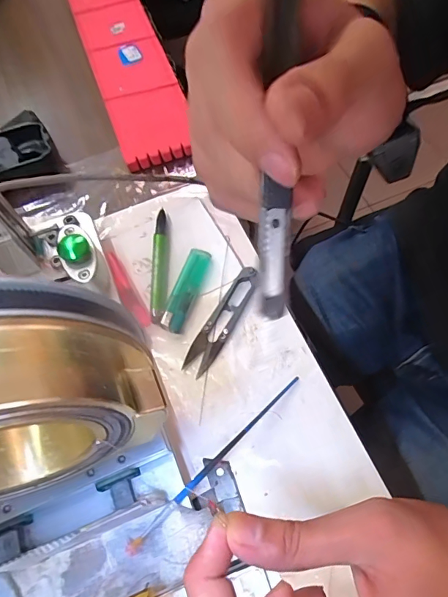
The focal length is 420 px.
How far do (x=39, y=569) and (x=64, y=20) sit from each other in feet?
2.102

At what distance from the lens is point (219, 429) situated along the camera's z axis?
30.8cm

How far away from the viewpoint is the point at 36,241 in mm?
394

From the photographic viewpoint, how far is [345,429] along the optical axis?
0.961ft

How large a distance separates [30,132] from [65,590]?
0.416 meters

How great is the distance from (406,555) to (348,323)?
1.104 feet

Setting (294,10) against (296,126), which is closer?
(296,126)

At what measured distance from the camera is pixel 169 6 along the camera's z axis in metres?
0.964

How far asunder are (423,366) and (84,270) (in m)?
0.332

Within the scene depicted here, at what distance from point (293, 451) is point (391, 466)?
0.160 m

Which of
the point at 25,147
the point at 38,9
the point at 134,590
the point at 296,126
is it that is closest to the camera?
the point at 296,126

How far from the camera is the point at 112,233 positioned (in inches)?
16.65

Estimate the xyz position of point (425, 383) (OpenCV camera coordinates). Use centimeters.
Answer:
(21.4, 9.0, 41.5)

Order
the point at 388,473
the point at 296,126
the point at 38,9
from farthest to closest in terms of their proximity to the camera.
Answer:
the point at 38,9
the point at 388,473
the point at 296,126

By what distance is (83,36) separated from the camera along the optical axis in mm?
560

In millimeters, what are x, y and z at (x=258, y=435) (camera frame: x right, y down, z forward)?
(26, 103, 302)

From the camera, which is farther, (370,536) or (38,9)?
(38,9)

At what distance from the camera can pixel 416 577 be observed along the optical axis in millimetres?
127

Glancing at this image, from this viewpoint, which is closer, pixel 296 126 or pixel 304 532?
pixel 296 126

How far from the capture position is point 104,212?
1.441 ft

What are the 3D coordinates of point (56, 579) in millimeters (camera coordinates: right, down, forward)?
(-101, 171, 250)

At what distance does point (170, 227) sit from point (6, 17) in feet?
1.369

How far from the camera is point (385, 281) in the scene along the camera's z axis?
44.9 centimetres
